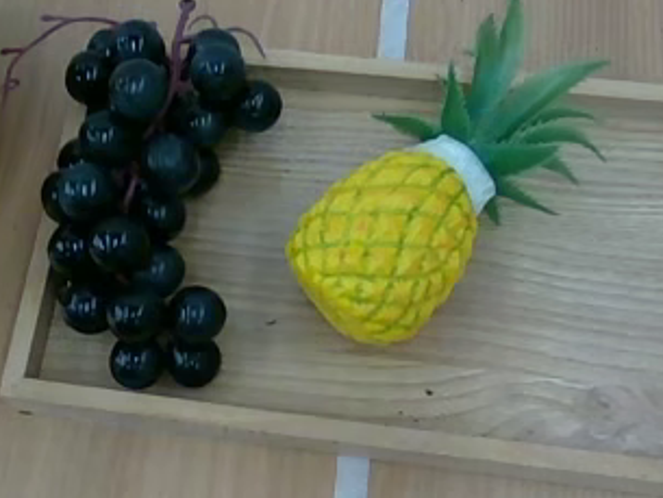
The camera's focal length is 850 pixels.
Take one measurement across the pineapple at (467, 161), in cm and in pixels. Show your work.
Actual span ~ 12.8 cm
Edges: (313, 304), (574, 64)
Span in the image = sqrt((574 - 313)**2 + (304 - 64)**2) = 355 px
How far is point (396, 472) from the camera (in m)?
0.316
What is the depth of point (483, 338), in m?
0.322
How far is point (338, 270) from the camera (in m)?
0.277
